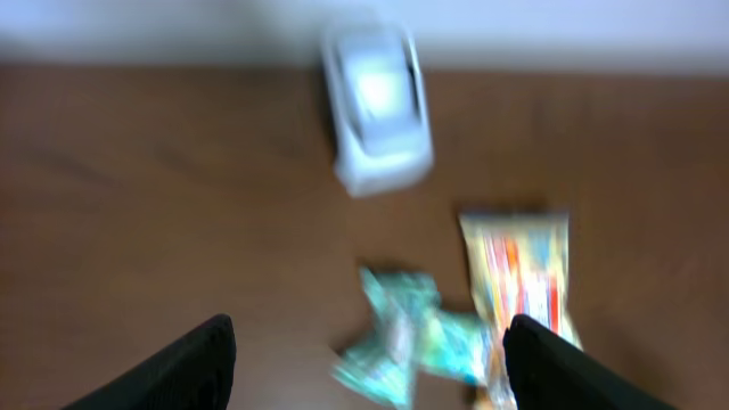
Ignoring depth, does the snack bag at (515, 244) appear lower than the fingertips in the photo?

No.

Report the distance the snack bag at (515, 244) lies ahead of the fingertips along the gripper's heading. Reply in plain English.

Roughly 25.5 centimetres ahead of the tips.

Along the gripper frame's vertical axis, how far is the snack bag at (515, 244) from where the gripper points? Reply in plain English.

Go 13.1 centimetres down.

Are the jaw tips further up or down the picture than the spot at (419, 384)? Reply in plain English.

In the picture, the jaw tips appear further up.

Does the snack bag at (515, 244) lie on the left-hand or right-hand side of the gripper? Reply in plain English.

Right, no doubt.

